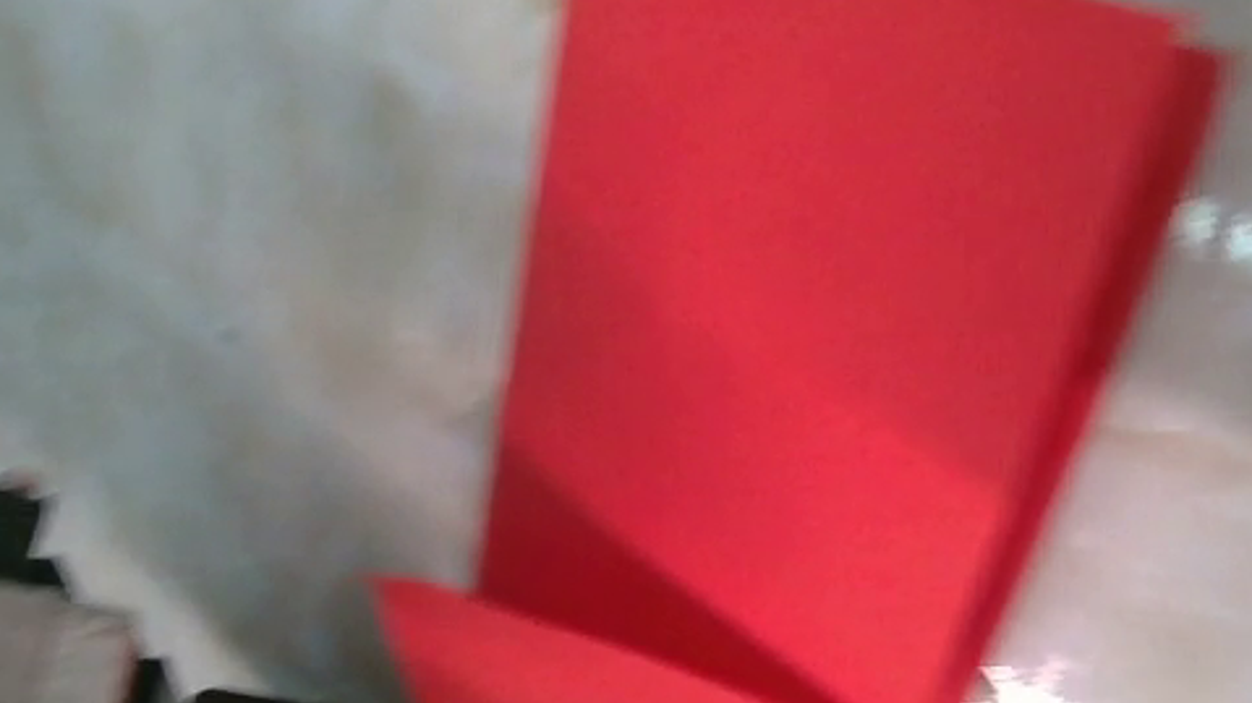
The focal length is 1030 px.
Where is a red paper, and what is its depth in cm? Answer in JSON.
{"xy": [861, 184], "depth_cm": 13.1}
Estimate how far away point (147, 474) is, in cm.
25.1
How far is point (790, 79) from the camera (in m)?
0.132
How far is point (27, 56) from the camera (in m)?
0.238
